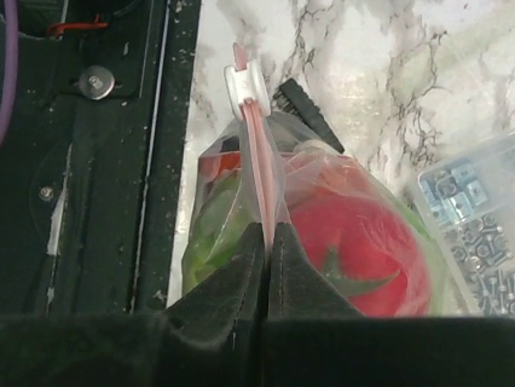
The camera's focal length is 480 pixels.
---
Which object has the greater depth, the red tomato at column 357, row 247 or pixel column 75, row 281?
pixel column 75, row 281

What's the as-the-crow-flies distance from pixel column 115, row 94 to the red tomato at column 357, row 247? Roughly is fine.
29 cm

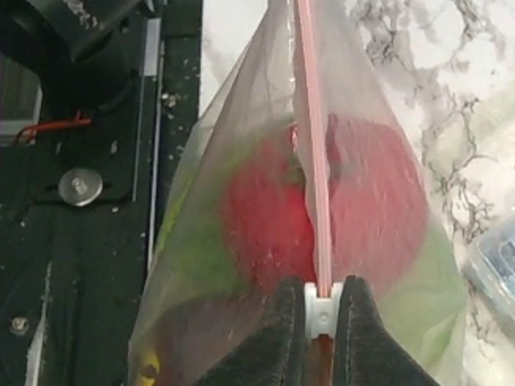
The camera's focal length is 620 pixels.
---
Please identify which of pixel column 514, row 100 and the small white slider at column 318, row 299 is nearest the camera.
the small white slider at column 318, row 299

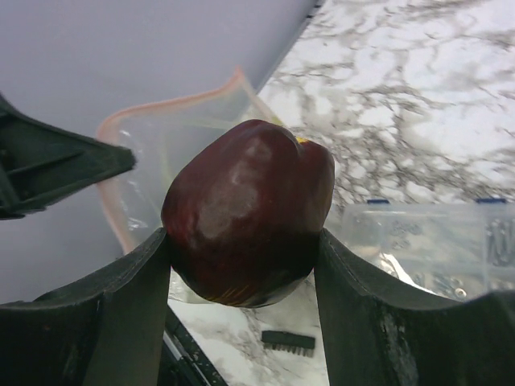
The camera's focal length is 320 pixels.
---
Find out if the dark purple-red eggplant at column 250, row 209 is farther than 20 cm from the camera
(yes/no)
no

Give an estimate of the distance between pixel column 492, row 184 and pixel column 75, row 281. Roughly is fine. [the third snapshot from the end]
35 cm

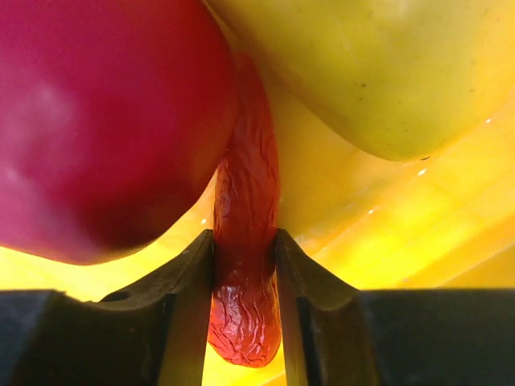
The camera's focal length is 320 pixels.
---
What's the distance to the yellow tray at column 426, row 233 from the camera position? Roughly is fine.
14 cm

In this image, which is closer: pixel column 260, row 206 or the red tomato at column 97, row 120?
the red tomato at column 97, row 120

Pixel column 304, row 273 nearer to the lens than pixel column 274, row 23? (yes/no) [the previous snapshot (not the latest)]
yes

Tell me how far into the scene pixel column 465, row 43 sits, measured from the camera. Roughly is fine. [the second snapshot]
51 cm

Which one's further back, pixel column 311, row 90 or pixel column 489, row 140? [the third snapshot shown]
pixel column 311, row 90

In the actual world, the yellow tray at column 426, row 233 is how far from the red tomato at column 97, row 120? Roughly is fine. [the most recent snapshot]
14 cm

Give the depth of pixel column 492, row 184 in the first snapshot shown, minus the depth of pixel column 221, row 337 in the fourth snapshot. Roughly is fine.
23 cm

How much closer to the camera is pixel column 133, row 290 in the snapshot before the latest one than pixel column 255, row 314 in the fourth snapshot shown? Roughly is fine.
5 cm

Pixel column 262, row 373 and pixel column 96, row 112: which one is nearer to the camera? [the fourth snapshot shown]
pixel column 96, row 112

